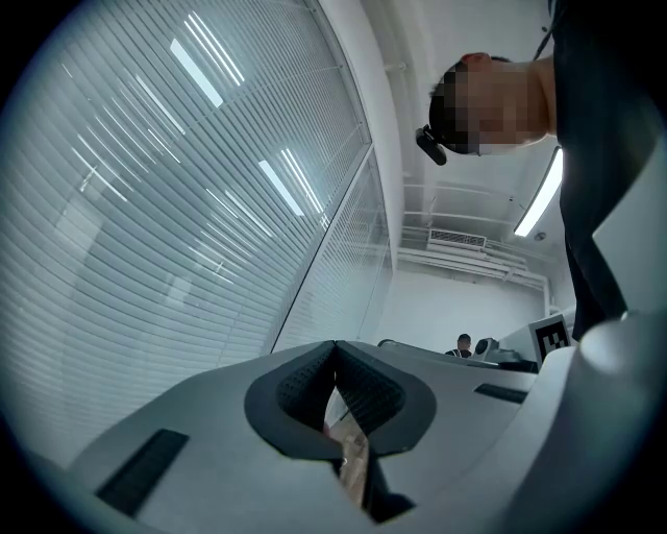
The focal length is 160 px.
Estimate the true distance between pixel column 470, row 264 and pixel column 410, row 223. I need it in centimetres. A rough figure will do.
Roughly 120 cm

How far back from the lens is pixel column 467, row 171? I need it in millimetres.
Roughly 1458 mm

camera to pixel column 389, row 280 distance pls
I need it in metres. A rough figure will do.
Roughly 2.28 m

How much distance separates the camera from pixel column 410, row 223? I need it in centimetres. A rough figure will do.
Roughly 256 cm

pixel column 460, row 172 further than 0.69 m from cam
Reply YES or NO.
YES

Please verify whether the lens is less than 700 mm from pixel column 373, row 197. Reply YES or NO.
NO

